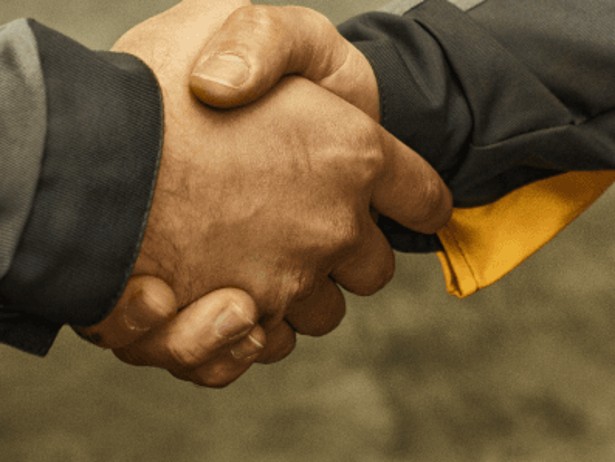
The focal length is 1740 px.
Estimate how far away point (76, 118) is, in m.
0.694
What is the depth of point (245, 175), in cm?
75.7
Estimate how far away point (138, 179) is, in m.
0.705
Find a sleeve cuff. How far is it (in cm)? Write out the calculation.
Location: (87, 186)
Opposite edges: (45, 348), (112, 53)
Size in pixels = sqrt((112 - 45)**2 + (348 - 53)**2) = 303 px
Actual size ~ 12.1 cm
Depth = focal length * actual size / size in pixels = 1740 * 12.1 / 303 = 69.5 cm
